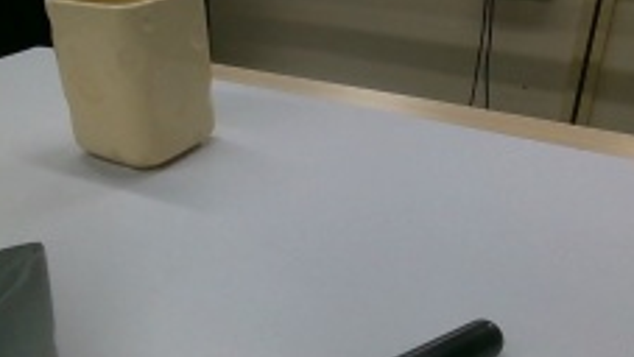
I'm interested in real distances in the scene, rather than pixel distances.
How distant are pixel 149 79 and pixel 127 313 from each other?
164 millimetres

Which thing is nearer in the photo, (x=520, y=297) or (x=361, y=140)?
(x=520, y=297)

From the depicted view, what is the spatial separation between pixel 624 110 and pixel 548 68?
19.1cm

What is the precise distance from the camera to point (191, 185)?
1.264 feet

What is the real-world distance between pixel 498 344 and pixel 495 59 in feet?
4.428

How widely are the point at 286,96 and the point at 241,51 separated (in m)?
1.345

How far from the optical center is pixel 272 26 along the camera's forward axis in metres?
1.744

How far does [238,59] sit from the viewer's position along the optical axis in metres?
1.840

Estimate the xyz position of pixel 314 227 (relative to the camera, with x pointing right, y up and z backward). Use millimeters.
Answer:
(-2, -28, -338)

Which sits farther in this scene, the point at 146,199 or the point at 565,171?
the point at 565,171

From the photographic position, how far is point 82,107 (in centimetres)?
39.9

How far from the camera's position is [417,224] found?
33.9 centimetres

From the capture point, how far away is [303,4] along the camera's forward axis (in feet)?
5.500

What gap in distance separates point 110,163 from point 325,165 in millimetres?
149

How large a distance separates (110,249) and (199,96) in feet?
0.457

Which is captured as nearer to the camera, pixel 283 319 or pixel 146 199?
pixel 283 319

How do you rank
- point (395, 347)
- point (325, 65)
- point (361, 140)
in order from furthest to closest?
point (325, 65), point (361, 140), point (395, 347)

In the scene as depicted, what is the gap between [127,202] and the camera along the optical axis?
36.6 centimetres

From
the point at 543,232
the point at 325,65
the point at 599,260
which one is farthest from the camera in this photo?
the point at 325,65

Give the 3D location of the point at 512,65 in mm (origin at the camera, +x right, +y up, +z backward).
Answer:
(463, 266, -1482)

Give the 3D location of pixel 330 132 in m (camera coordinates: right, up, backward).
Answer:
(0.010, 0.034, -0.460)

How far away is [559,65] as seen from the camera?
143.7cm

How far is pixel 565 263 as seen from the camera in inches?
11.99
